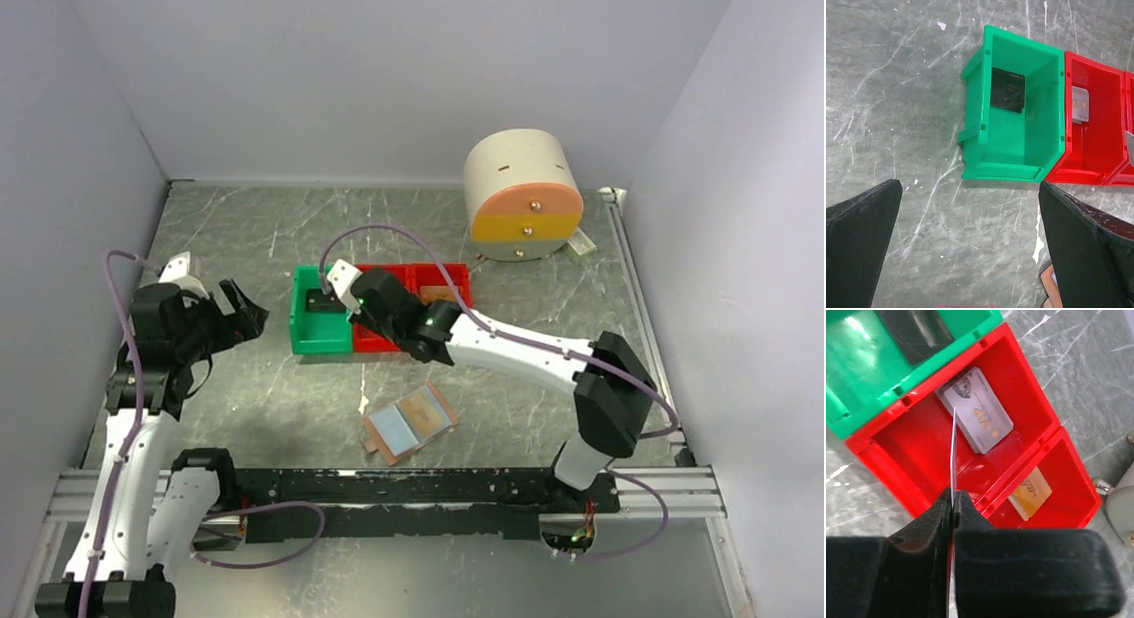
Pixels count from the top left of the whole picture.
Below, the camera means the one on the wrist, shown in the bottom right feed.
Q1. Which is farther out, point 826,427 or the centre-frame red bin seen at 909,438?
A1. That would be the centre-frame red bin seen at 909,438.

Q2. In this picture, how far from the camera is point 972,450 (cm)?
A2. Point 972,450 sits about 31.0cm away.

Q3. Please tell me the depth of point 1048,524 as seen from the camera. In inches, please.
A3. That's 13.2in.

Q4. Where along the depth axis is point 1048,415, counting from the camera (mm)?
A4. Roughly 267mm from the viewpoint.

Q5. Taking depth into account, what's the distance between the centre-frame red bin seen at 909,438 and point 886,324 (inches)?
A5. Just about 4.7in.

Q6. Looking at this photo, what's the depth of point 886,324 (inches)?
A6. About 9.8in from the camera.

